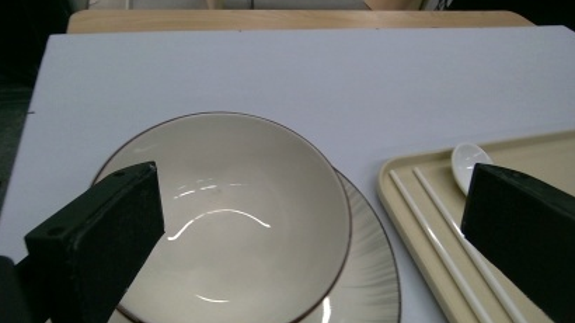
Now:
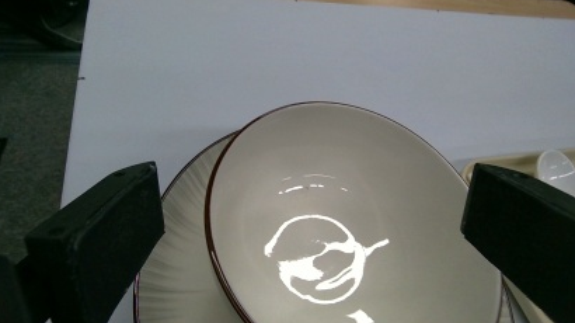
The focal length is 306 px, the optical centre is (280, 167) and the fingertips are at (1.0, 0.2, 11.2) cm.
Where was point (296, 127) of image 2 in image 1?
[193, 136]
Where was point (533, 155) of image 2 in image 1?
[450, 149]
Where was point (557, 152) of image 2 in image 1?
[471, 145]
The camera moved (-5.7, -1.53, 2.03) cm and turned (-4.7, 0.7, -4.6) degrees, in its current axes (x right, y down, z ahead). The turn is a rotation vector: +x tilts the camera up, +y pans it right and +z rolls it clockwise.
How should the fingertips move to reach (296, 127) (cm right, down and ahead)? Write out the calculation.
Match in image 1: (193, 136)
Lens distortion: small
Corrected for the turn = (193, 136) rotated by (4.7, -0.7, 4.6) degrees = (192, 103)
Shift in x = 192 - 296 = -104 px
Pixels from centre = 192 - 280 = -88 px
Depth = (focal length * move right - pixels from centre * move ahead) / shift = (306 * (-5.7) - (-88) * 2.03) / (-104) = (-1744.2 - (-178.64)) / (-104) = -1565.56 / (-104) = 15.1 cm
Right of the camera = (x - centre x) * depth / focal length = (296 - 280) * 15.1 / 306 = 0.8 cm
Down from the camera = (y - centre y) * depth / focal length = (127 - 167) * 15.1 / 306 = -2.0 cm
From the fingertips = (right, down, depth) - fingertips = (0.8, -2.0, 15.1) - (1.0, 0.2, 11.2) = (-0.2, -2.2, 3.9) cm
Is that point where the fingertips would close? no
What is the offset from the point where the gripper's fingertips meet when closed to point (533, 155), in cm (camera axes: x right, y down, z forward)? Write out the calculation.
Match in image 1: (450, 149)
Lens distortion: small
Corrected for the turn = (450, 149) rotated by (4.7, -0.7, 4.6) degrees = (448, 137)
Shift in x = 448 - 533 = -85 px
Pixels from centre = 448 - 280 = 168 px
Depth = (focal length * move right - pixels from centre * move ahead) / shift = (306 * (-5.7) - 168 * 2.03) / (-85) = (-1744.2 - 341.04) / (-85) = -2085.24 / (-85) = 24.5 cm
Right of the camera ~ 20.5 cm
Down from the camera ~ -1.0 cm
From the fingertips = (right, down, depth) - fingertips = (20.5, -1.0, 24.5) - (1.0, 0.2, 11.2) = (19.5, -1.2, 13.3) cm
Is that point where the fingertips would close? no
